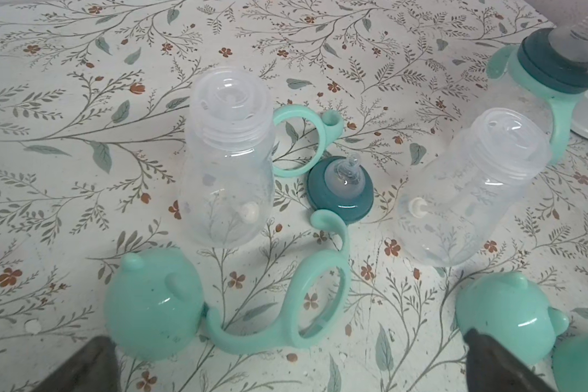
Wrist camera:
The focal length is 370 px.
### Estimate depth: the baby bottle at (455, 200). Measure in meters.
0.276 m

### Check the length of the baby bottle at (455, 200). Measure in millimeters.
136 mm

